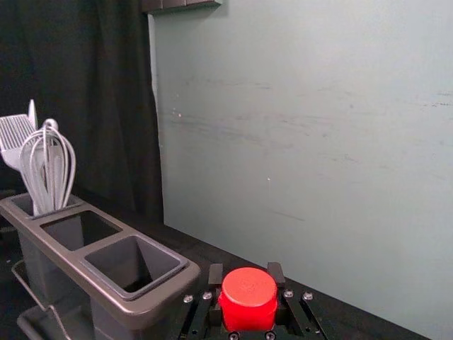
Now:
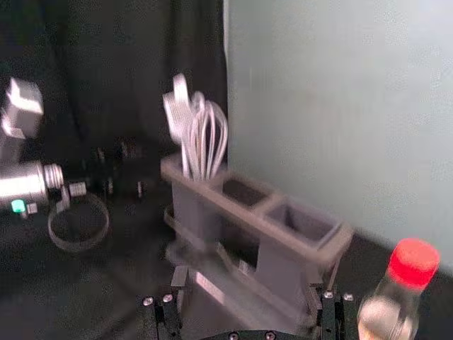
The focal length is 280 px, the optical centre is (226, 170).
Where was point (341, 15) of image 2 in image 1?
[256, 56]
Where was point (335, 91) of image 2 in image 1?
[258, 128]
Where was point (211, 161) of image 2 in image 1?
[63, 194]
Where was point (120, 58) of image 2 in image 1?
[33, 97]
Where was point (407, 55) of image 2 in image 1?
[318, 90]
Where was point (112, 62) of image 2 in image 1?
[22, 101]
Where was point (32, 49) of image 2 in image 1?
out of view
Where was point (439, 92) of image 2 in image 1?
[350, 124]
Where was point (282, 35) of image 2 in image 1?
[206, 76]
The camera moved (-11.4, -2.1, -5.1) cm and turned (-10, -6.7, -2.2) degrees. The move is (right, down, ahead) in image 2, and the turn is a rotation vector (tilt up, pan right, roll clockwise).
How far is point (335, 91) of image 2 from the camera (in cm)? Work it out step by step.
Match in image 1: (258, 128)
Lens distortion: small
Without the rotation = (258, 128) rotated by (10, 6.7, 2.2) degrees = (297, 77)
Shift in x = 297 - 335 = -38 px
Pixels from centre = 297 - 226 = 71 px
Depth = (focal length * move right - pixels from centre * move ahead) / shift = (280 * (-11.4) - 71 * (-5.1)) / (-38) = (-3192 - (-362.1)) / (-38) = -2829.9 / (-38) = 74.5 cm
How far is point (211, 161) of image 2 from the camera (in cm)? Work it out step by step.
Match in image 1: (63, 194)
Lens distortion: small
Without the rotation = (63, 194) rotated by (10, 6.7, 2.2) degrees = (104, 140)
Shift in x = 104 - 211 = -107 px
Pixels from centre = 104 - 226 = -122 px
Depth = (focal length * move right - pixels from centre * move ahead) / shift = (280 * (-11.4) - (-122) * (-5.1)) / (-107) = (-3192 - 622.2) / (-107) = -3814.2 / (-107) = 35.6 cm
